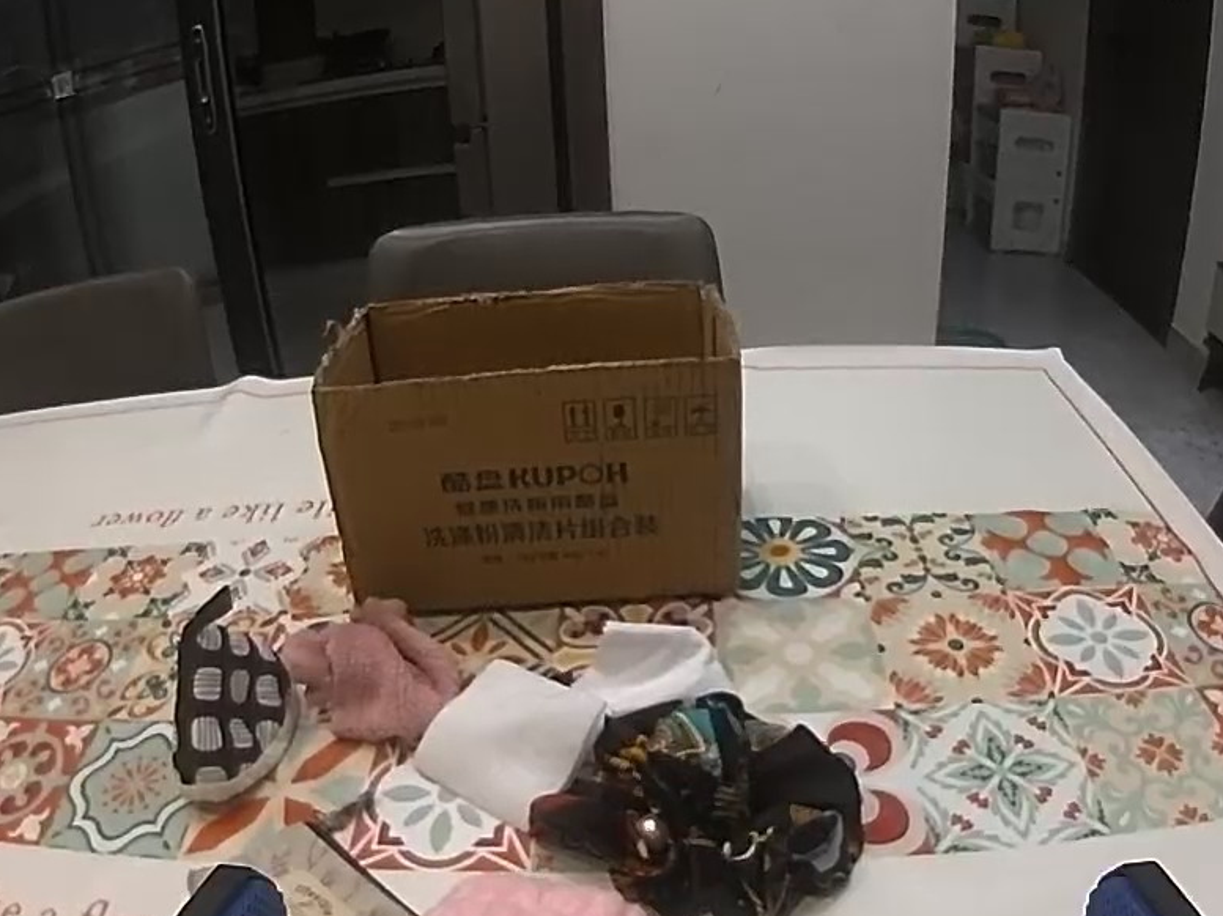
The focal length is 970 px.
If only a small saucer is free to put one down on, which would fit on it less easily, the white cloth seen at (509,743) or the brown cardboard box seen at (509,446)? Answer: the brown cardboard box
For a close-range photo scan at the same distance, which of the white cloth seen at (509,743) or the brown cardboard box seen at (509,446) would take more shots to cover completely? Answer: the brown cardboard box
